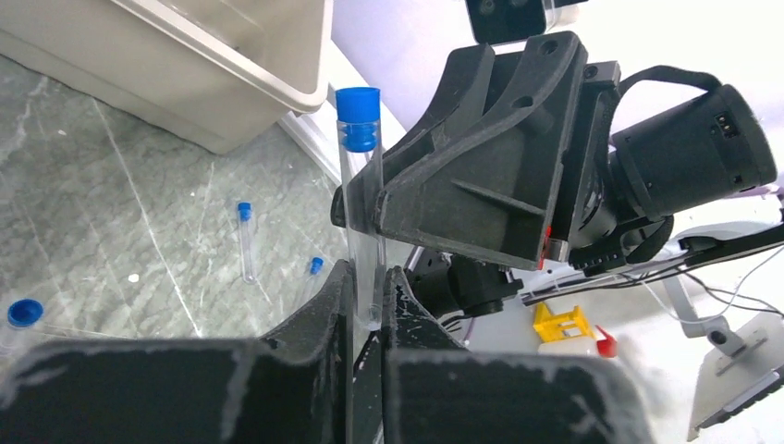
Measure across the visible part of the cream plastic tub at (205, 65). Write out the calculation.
True size ≈ 22.0 cm
Opposite edges: (51, 76), (324, 76)
Size in the image = 324 − 51 = 273 px
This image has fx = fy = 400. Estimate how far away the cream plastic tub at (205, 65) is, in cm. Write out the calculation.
Depth = focal length × true size / size in the image = 400 × 22.0 / 273 = 32.2 cm
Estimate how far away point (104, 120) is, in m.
0.347
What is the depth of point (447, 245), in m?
0.136
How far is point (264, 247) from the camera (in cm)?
42.2
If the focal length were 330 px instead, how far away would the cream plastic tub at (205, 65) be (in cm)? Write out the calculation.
Depth = focal length × true size / size in the image = 330 × 22.0 / 273 = 26.6 cm
